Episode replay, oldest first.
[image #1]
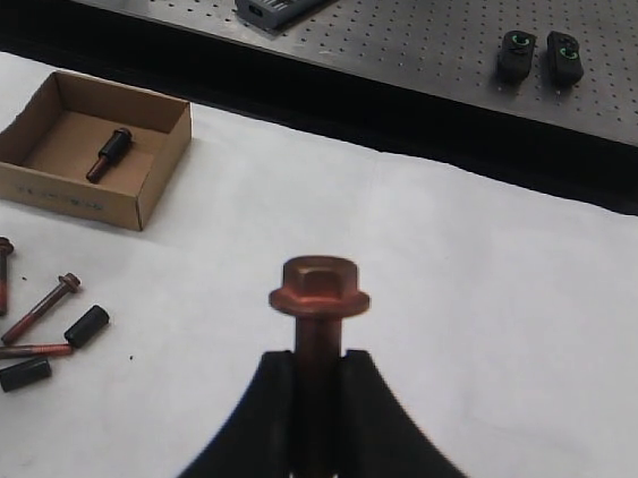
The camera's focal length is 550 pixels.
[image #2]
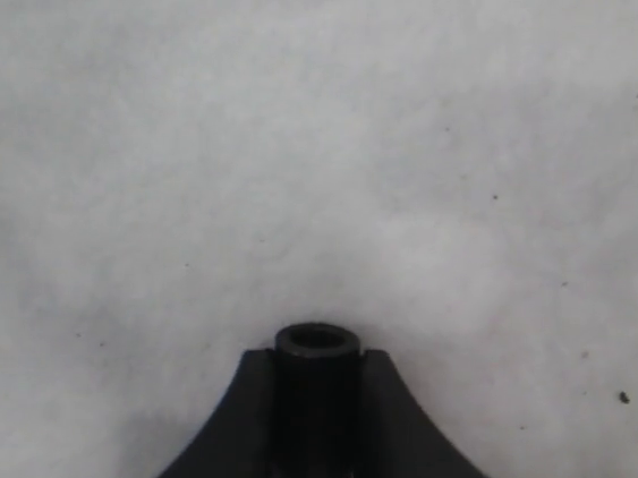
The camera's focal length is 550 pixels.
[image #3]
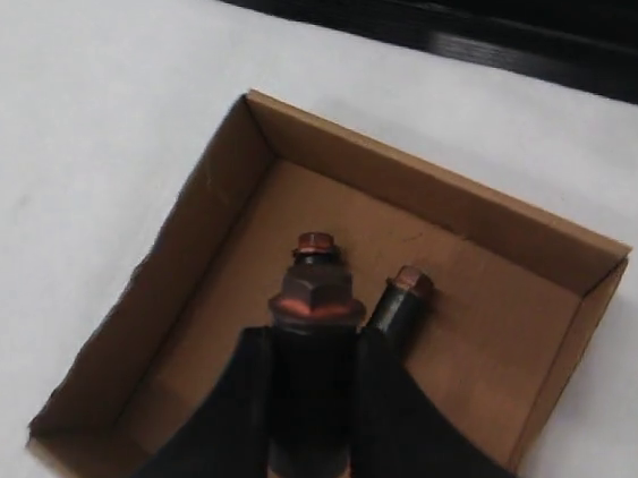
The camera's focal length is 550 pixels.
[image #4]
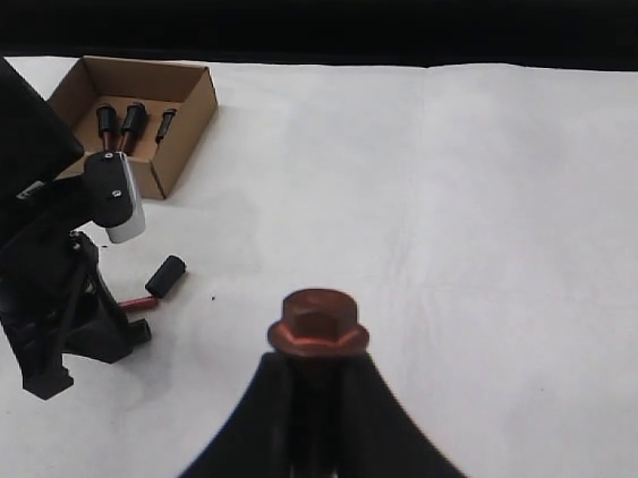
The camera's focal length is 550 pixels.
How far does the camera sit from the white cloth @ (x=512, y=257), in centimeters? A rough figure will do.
46 centimeters from the camera.
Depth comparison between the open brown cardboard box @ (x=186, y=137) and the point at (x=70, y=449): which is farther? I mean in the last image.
the open brown cardboard box @ (x=186, y=137)
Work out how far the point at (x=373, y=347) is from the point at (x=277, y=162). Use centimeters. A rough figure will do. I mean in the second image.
4 centimeters
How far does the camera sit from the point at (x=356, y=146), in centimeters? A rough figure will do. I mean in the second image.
Somewhere near 11 centimeters.
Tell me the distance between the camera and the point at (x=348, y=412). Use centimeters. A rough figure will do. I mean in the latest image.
8 centimeters from the camera.
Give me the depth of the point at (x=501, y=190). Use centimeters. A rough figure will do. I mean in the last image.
Somewhere near 51 centimeters.
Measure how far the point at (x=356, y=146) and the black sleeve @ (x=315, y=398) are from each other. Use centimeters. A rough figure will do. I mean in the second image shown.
About 5 centimeters apart.
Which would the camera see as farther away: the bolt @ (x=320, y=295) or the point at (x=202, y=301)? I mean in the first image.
The point at (x=202, y=301) sits farther back.
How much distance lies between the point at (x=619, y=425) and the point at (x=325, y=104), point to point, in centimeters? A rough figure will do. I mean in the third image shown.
About 17 centimeters apart.
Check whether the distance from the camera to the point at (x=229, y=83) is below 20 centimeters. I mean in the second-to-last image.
no
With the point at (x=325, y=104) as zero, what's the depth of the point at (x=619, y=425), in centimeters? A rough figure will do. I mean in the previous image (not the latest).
Estimated -6 centimeters.
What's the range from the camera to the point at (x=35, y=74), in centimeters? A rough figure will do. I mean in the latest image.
Somewhere near 66 centimeters.
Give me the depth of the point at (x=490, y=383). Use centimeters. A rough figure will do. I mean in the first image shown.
50 centimeters.
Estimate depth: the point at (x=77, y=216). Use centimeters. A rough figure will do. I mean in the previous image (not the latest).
Its depth is about 26 centimeters.
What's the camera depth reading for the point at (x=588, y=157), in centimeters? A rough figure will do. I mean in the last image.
52 centimeters.
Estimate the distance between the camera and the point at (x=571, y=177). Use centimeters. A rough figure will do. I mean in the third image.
About 22 centimeters.
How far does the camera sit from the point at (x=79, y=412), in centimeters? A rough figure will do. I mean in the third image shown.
Depth: 21 centimeters.
